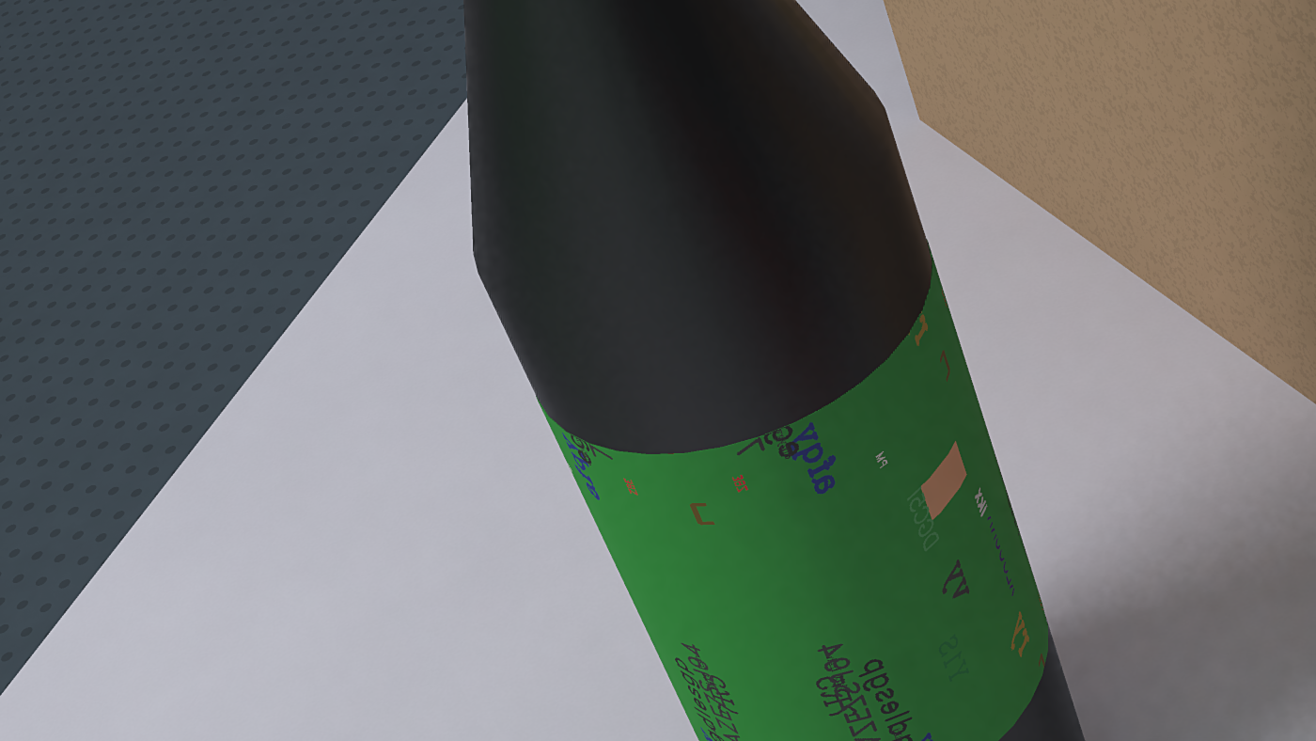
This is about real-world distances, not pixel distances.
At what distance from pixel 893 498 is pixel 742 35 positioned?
2.77 inches

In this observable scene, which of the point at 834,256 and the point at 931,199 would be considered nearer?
the point at 834,256

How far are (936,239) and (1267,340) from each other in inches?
3.87

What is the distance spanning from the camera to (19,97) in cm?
267.1

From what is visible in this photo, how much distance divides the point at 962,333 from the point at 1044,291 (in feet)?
0.068

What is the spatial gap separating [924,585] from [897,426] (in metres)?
0.028

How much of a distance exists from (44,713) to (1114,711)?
0.237 meters

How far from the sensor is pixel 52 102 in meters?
2.626

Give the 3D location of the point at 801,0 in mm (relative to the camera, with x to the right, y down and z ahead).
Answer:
(40, -104, 618)

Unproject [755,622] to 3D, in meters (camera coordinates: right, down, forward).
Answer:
(0.014, 0.036, 0.312)

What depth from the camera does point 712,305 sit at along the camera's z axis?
0.908ft

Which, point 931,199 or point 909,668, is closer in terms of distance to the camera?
point 909,668

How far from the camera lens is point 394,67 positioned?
240.2 cm

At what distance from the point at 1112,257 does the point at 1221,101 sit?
0.088m

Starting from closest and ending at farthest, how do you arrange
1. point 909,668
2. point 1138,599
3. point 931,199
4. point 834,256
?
1. point 834,256
2. point 909,668
3. point 1138,599
4. point 931,199

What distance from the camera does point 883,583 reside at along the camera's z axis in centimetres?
30.9

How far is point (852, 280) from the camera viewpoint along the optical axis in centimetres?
28.5

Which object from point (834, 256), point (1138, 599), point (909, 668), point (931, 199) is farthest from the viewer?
point (931, 199)

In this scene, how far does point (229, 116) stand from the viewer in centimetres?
244.3

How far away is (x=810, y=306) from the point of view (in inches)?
11.10

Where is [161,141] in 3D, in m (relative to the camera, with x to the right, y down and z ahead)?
(-0.555, -0.256, 2.450)

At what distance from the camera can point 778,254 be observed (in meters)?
0.277

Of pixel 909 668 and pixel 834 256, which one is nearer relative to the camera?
pixel 834 256
